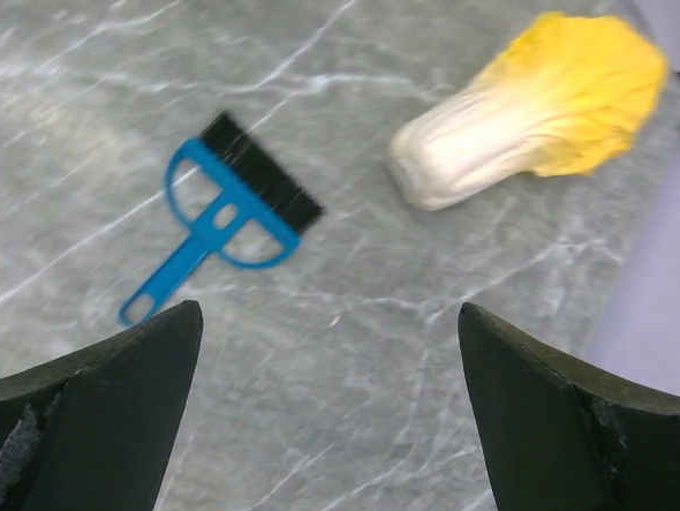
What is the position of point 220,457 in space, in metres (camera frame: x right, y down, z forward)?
(-0.088, 0.149, 0.334)

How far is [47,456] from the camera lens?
74 mm

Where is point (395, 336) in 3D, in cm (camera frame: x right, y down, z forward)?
(4.7, 6.8, 38.4)

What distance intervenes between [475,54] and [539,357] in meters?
0.379

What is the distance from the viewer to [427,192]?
33.1cm

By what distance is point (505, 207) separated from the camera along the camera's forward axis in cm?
42.1

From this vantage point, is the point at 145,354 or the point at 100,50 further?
the point at 100,50

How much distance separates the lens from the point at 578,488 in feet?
0.231

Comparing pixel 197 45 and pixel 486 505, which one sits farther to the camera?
pixel 486 505

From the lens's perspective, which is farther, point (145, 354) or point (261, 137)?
point (261, 137)

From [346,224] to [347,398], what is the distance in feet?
0.465

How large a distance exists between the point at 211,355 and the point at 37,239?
5.36 inches

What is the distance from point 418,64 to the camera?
1.258ft

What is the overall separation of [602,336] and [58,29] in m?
0.549

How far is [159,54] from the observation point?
1.018ft

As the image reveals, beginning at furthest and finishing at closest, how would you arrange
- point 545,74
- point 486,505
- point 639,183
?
point 639,183, point 486,505, point 545,74

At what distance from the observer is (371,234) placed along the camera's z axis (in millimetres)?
373

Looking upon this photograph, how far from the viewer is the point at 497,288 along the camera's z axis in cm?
42.1

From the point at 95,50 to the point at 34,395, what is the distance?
29.5 cm

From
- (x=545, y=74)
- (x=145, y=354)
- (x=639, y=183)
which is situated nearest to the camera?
(x=145, y=354)

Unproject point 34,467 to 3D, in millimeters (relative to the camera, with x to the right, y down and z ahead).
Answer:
(-48, 33, 71)

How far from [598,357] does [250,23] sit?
0.464 m

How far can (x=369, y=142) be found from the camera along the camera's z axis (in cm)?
36.9
